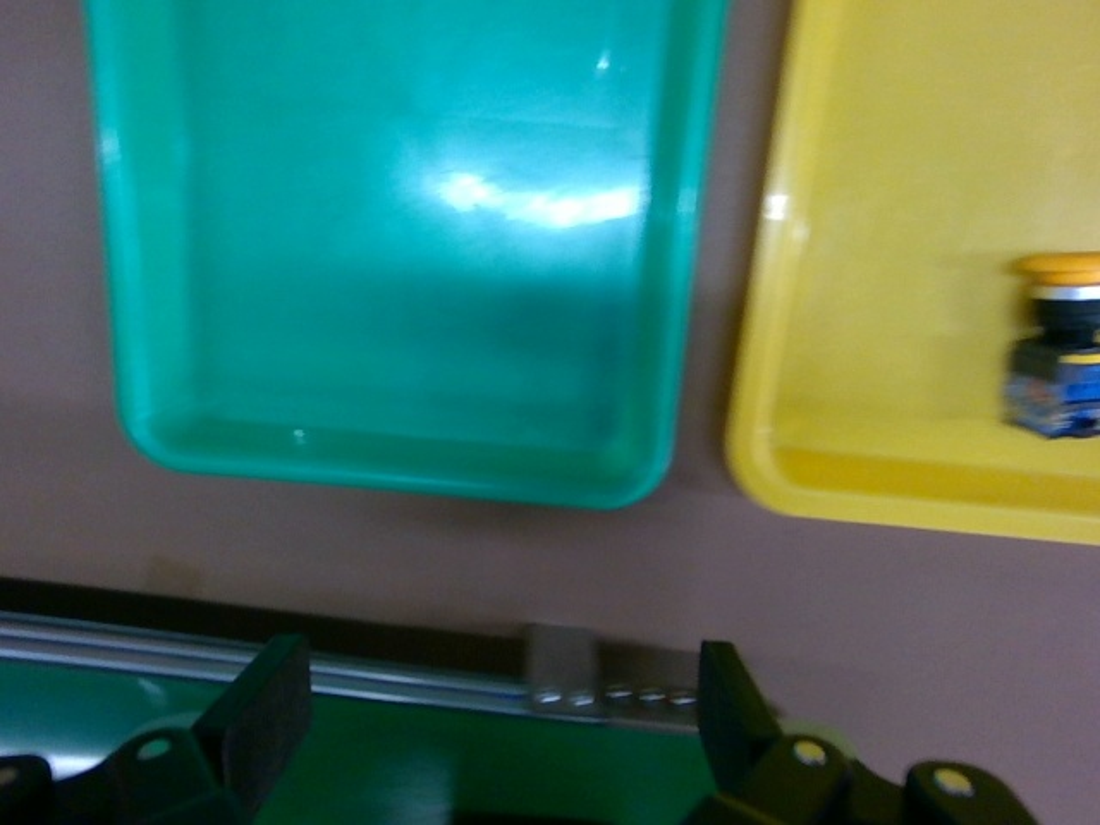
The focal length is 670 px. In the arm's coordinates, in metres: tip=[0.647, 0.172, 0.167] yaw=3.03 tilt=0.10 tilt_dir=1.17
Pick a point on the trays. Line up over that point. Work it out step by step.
Trays: at (499, 396)
Where the gripper would land: (537, 477)
Gap right in the picture: about -0.019 m
Gap up in the picture: about 0.035 m
Picture right, in the arm's axes = (cos(yaw), sin(yaw)) = (cos(3.03), sin(3.03)) = (-0.994, 0.111)
Picture up, in the arm's axes = (-sin(yaw), cos(yaw)) = (-0.111, -0.994)
Move = gap right * picture right + gap up * picture up = -0.019 * (-0.994, 0.111) + 0.035 * (-0.111, -0.994) = (0.015, -0.037) m
Goal = tip + move = (0.647, 0.172) + (0.015, -0.037) = (0.662, 0.135) m
Length of the move = sqrt(0.015^2 + (-0.037)^2) = 0.040 m
Lined up before moving (within 0.02 m)? 0.040 >= 0.02, so no
